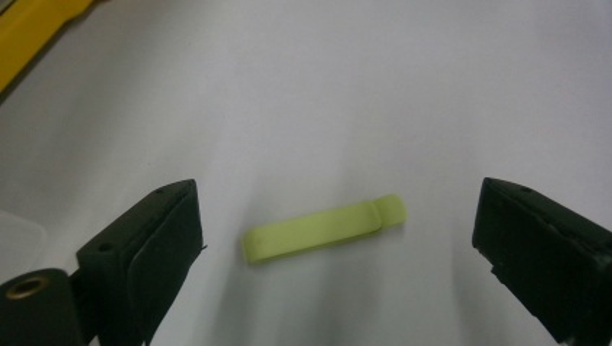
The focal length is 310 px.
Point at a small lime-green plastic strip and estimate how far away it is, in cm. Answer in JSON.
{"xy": [325, 229], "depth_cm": 13.1}
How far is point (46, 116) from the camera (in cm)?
15.9
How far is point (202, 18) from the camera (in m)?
0.19
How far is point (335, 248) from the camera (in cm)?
14.0
